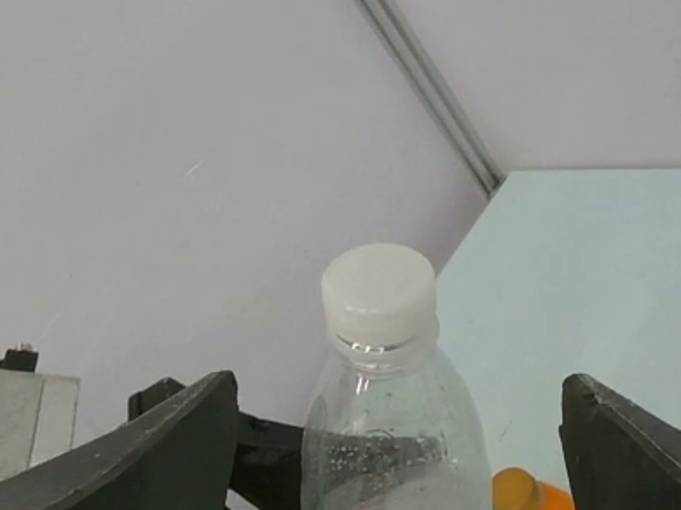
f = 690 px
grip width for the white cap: 3.2cm
